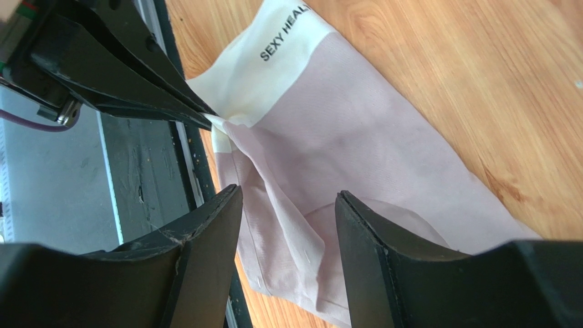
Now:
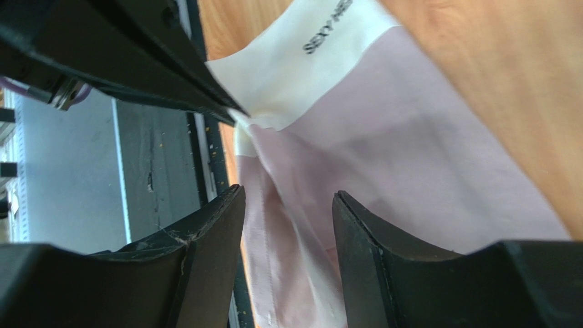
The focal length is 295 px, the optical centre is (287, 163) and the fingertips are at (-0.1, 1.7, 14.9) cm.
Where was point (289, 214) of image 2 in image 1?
[265, 195]
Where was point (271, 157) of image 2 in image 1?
[247, 147]
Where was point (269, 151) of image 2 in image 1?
[244, 142]
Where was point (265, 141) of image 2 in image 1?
[239, 134]
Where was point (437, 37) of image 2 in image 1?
[364, 39]
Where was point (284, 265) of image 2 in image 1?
[265, 238]
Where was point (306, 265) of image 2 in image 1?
[287, 237]
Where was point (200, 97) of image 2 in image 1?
[180, 105]
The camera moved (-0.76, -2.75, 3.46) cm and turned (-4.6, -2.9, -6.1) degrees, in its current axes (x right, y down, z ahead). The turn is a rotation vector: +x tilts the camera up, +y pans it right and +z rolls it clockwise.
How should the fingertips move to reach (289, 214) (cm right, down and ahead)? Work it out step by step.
Same point in image 1: (265, 195)
Lens distortion: small
Corrected for the turn = (265, 195) rotated by (4.6, 2.9, 6.1) degrees = (278, 169)
Disparity in y = 169 - 214 = -45 px
Pixels from centre = 169 - 163 = 6 px
Depth = (focal length * move down - pixels from centre * move ahead) / disparity = (295 * (-2.75) - 6 * 3.46) / (-45) = (-811.25 - 20.76) / (-45) = -832.01 / (-45) = 18.5 cm
Right of the camera = (x - centre x) * depth / focal length = (289 - 287) * 18.5 / 295 = 0.1 cm
Down from the camera = (y - centre y) * depth / focal length = (214 - 163) * 18.5 / 295 = 3.2 cm
From the fingertips = (right, down, depth) - fingertips = (0.1, 3.2, 18.5) - (-0.1, 1.7, 14.9) = (0.2, 1.5, 3.6) cm
If I closed now, would that point be between the fingertips? no
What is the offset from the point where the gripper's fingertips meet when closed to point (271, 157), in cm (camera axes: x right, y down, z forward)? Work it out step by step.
Same point in image 1: (247, 147)
Lens distortion: small
Corrected for the turn = (247, 147) rotated by (4.6, 2.9, 6.1) degrees = (265, 120)
Disparity in y = 120 - 157 = -37 px
Pixels from centre = 120 - 163 = -43 px
Depth = (focal length * move down - pixels from centre * move ahead) / disparity = (295 * (-2.75) - (-43) * 3.46) / (-37) = (-811.25 - (-148.78)) / (-37) = -662.47 / (-37) = 17.9 cm
Right of the camera = (x - centre x) * depth / focal length = (271 - 287) * 17.9 / 295 = -1.0 cm
Down from the camera = (y - centre y) * depth / focal length = (157 - 163) * 17.9 / 295 = -0.4 cm
From the fingertips = (right, down, depth) - fingertips = (-1.0, -0.4, 17.9) - (-0.1, 1.7, 14.9) = (-0.9, -2.1, 3.0) cm
If I closed now, would that point be between the fingertips? no
